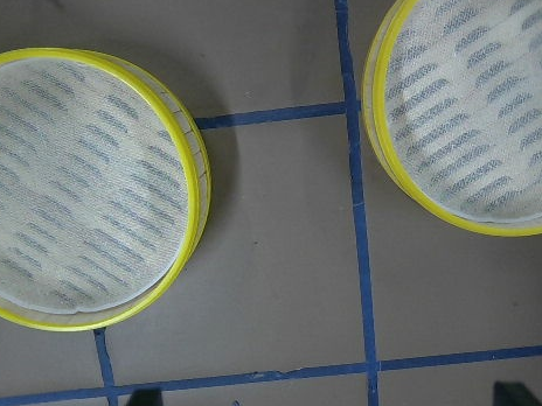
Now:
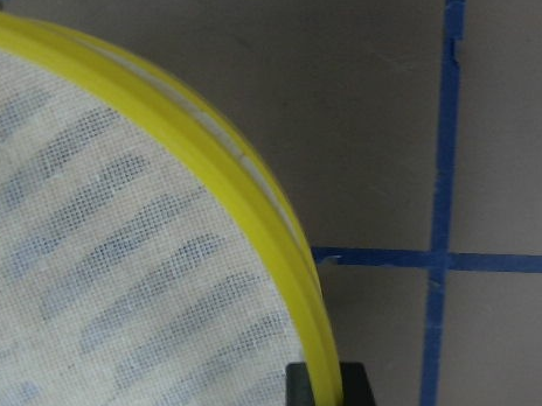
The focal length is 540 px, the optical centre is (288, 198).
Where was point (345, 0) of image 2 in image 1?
out of view
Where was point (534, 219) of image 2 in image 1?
out of view
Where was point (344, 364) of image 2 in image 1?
on the gripper
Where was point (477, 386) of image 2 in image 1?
out of view
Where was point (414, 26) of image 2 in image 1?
out of view
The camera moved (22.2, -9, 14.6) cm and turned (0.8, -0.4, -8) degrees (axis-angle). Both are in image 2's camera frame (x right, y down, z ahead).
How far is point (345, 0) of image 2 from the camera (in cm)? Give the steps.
Match in image 1: out of view, so can't triangulate
Estimated depth ≈ 27.8 cm
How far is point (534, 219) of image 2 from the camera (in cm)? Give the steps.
Match in image 1: out of view, so can't triangulate
Estimated depth ≈ 29.4 cm
